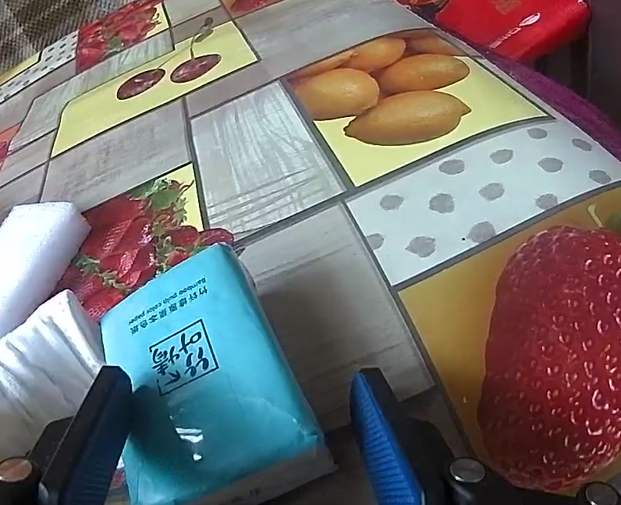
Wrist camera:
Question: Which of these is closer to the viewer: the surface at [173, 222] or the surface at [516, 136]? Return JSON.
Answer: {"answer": "surface at [516, 136]"}

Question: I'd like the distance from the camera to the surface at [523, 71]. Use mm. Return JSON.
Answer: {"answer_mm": 223}

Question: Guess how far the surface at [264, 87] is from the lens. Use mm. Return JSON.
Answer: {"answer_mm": 263}

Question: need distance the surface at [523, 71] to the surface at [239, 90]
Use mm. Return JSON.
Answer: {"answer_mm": 161}

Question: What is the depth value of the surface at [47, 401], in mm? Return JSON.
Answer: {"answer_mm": 128}

